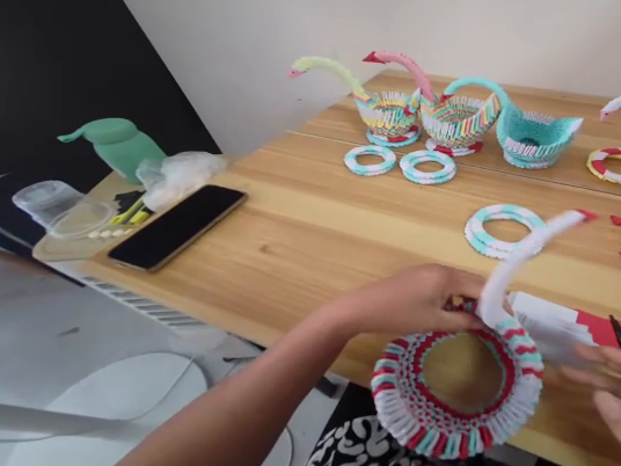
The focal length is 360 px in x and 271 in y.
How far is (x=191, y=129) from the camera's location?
4.075 feet

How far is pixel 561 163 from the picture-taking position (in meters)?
0.50

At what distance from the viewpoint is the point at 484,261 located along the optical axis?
41.4 centimetres

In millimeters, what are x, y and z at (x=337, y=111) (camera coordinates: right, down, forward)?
(46, -331, 738)

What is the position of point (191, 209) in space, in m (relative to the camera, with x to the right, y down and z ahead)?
(-0.157, -0.049, 0.592)

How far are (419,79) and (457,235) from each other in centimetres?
32.1

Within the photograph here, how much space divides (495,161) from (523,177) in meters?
0.06

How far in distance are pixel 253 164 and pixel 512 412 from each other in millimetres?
549

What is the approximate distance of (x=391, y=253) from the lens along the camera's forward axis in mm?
459

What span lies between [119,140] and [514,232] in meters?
0.63

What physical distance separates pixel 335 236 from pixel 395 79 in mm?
612

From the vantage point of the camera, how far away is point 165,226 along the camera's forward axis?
582 mm

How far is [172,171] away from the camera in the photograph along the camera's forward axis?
0.66 m

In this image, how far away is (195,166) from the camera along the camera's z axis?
2.172 ft

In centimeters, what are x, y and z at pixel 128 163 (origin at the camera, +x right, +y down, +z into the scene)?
(-28.3, -15.7, 69.1)

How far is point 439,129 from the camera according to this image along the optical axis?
519mm

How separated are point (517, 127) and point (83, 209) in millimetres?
712

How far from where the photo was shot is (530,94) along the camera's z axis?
0.69m
